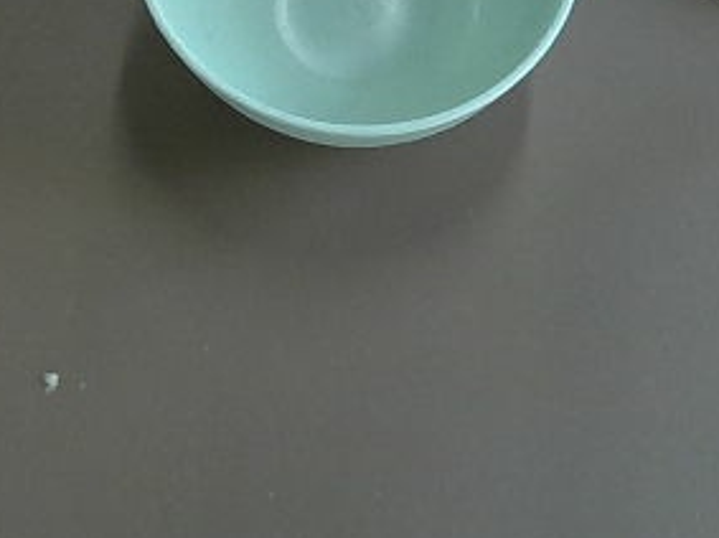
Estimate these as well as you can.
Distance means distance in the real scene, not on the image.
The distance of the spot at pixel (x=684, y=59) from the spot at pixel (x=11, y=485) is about 0.26 metres.
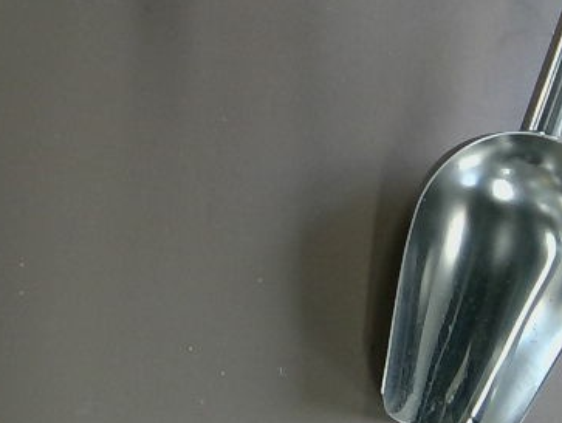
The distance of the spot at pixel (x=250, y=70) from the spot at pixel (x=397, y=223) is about 0.10 metres.
